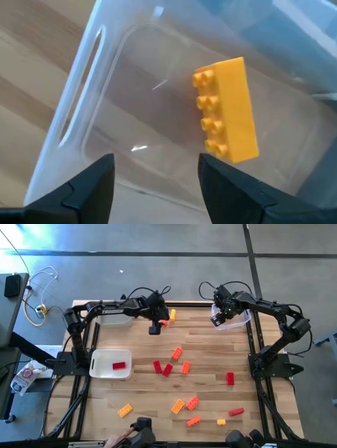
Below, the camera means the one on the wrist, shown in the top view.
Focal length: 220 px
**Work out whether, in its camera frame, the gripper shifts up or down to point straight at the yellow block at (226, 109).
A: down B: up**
B: up

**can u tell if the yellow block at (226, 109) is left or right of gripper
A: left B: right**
B: right

